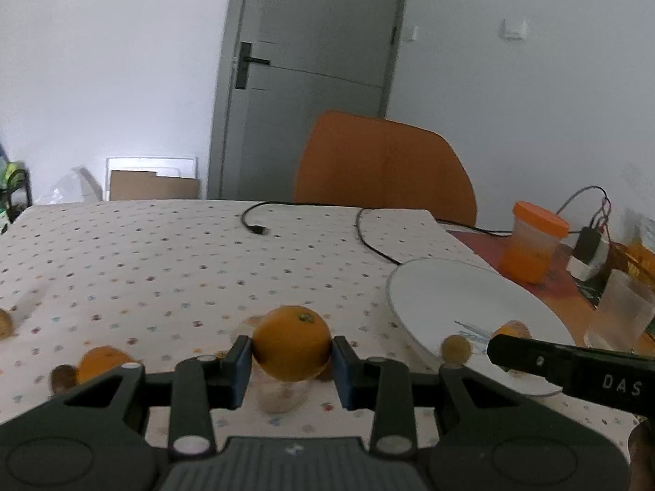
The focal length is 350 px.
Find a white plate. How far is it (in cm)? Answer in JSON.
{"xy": [430, 292], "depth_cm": 33.8}
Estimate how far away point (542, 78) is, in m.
0.75
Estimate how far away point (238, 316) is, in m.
0.29
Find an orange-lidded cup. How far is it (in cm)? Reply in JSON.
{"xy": [541, 229], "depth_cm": 41.6}
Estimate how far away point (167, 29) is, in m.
1.26
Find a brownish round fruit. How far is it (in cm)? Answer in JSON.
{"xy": [290, 338], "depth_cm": 14.6}
